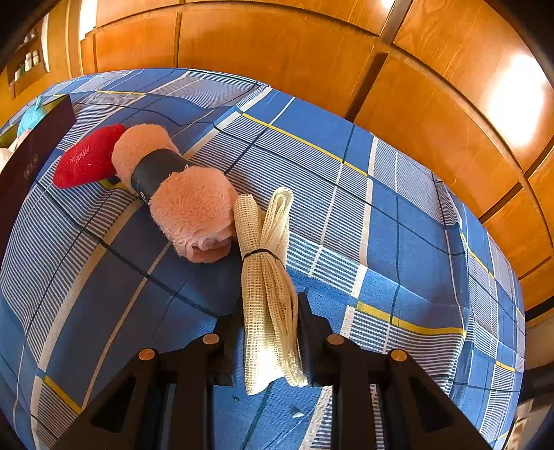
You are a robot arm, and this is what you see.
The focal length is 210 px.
Between the blue checked sheet near (381,224) and the pink rolled towel near (187,204), the greater distance from the camera belongs to the blue checked sheet.
Looking at pixel (336,117) and pixel (105,339), what sits nearer the lens is pixel (105,339).
The distance from pixel (105,339) to the pink rolled towel near (187,204) is 97 mm.
